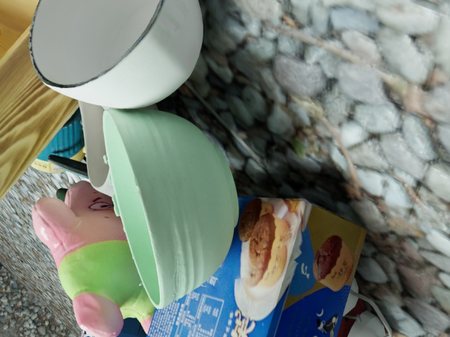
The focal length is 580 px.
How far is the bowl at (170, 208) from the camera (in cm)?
43.2
